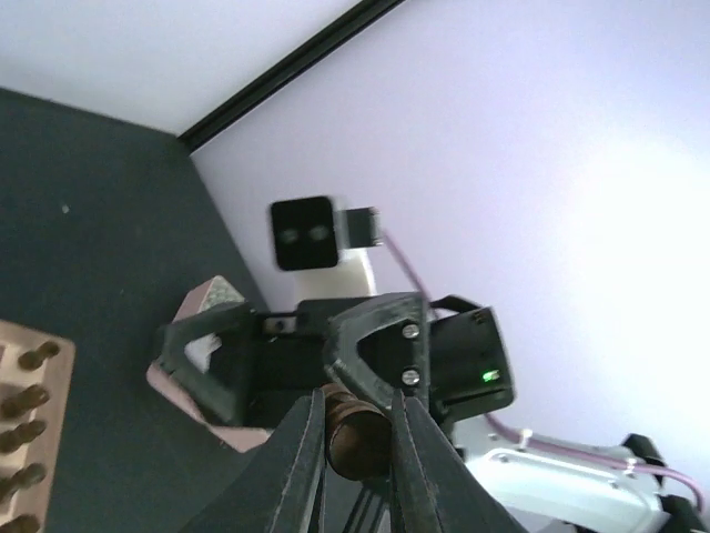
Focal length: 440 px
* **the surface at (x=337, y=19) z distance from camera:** 73.0 cm
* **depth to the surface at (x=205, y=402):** 19.6 cm
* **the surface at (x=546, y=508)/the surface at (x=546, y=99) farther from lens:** the surface at (x=546, y=99)
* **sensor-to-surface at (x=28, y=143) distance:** 49.5 cm
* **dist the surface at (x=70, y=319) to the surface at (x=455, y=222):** 56.2 cm
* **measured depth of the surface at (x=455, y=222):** 73.8 cm
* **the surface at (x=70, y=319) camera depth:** 43.7 cm
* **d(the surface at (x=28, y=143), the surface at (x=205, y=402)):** 47.5 cm
